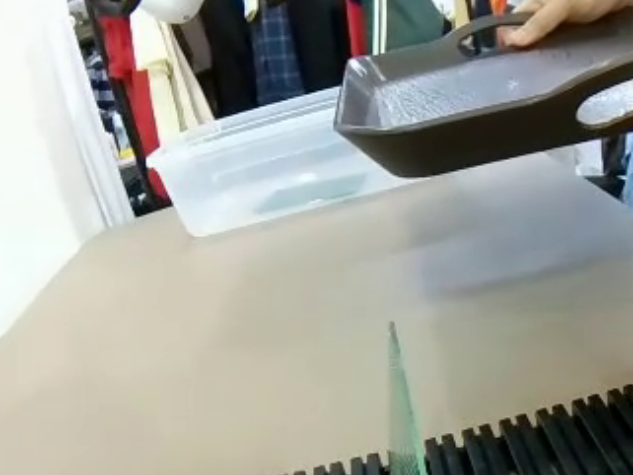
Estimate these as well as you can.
the surface at (515, 255) depth (from camera)	49.4 cm
viewer distance to the surface at (152, 46)	187.6 cm
the surface at (628, 160) distance from lens	185.1 cm
